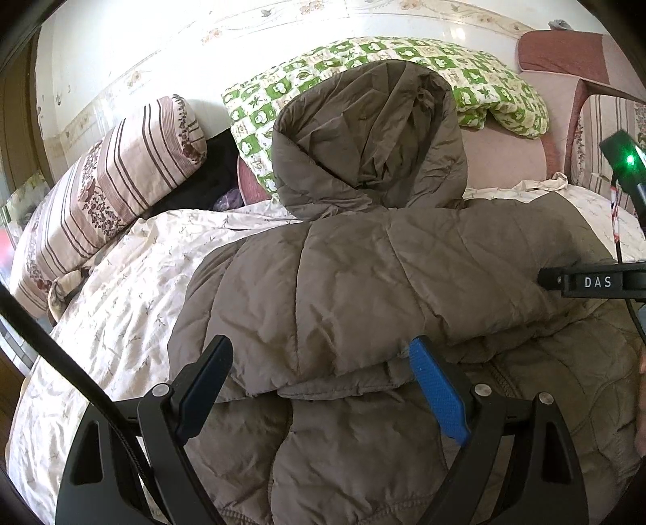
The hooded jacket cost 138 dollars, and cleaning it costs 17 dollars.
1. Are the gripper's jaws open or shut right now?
They are open.
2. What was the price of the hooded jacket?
The hooded jacket cost 138 dollars.
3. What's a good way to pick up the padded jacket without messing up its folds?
Slide support underneath the folded layers and lift them together, rather than pulling on the hood or a single edge.
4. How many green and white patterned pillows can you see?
There is one green and white patterned pillow.
5. How much distance separates the camera from the spot near <505, 158>?
Roughly 15.3in.
